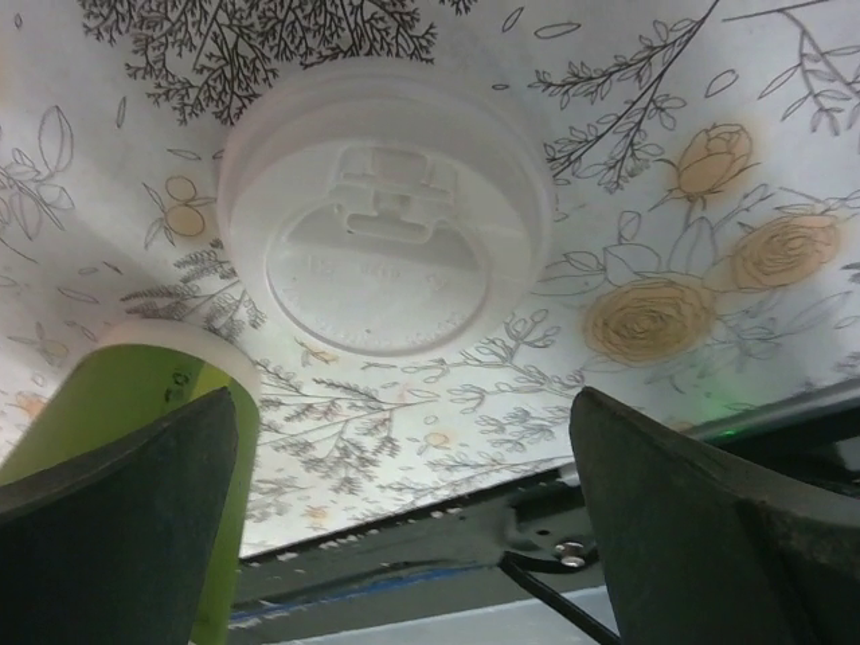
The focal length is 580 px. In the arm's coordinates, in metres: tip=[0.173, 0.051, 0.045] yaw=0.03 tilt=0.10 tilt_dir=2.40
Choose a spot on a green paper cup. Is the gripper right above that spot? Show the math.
Green paper cup: pixel (160, 362)
Where the gripper would land: (413, 289)
Gap right in the image: about -0.079 m
Gap up in the image: about -0.018 m
Image right, in the arm's axes = (cos(yaw), sin(yaw)) = (cos(0.03), sin(0.03)) = (1.000, 0.030)
Image up, in the arm's axes = (-sin(yaw), cos(yaw)) = (-0.030, 1.000)
Move = gap right * image right + gap up * image up = -0.079 * (1.000, 0.030) + (-0.018) * (-0.030, 1.000) = (-0.078, -0.020) m
New position = tip + move = (0.173, 0.051) + (-0.078, -0.020) = (0.095, 0.031) m
Distance to move = sqrt((-0.078)^2 + (-0.020)^2) = 0.081 m
Lined up (within 0.02 m)? 0.081 >= 0.02, so no
